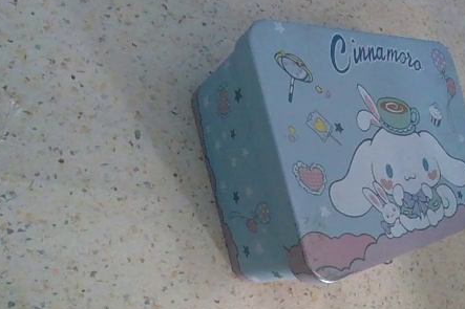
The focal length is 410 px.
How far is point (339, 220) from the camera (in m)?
0.197
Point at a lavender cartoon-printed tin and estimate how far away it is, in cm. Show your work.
Position in the image: (344, 166)
Edges: (309, 25), (369, 266)
Size in pixels = √((369 - 309)² + (266 - 25)²) = 248 px
Actual size ≈ 12.6 cm
Distance from the camera = focal length × actual size / size in pixels = 410 × 12.6 / 248 = 20.8 cm
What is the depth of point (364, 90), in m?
0.225
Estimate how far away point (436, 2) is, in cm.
44.4
